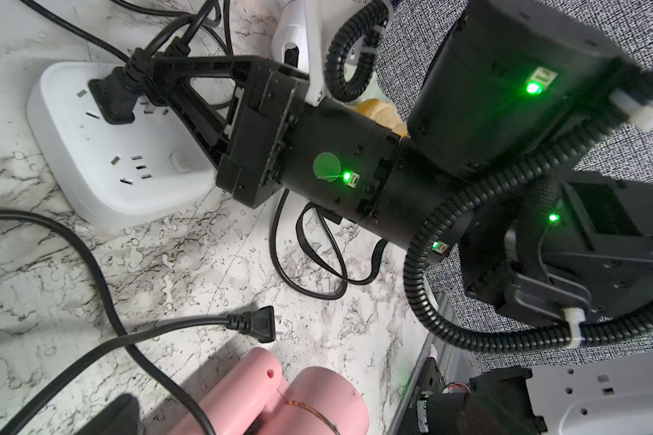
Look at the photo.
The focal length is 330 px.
If this photo were printed as a transparency, would the black plug @ (114, 99) appear on the right or left when viewed face-down? -> Right.
If the gripper must move away from the black plug @ (114, 99), should it shift right or left in this view? -> Right.
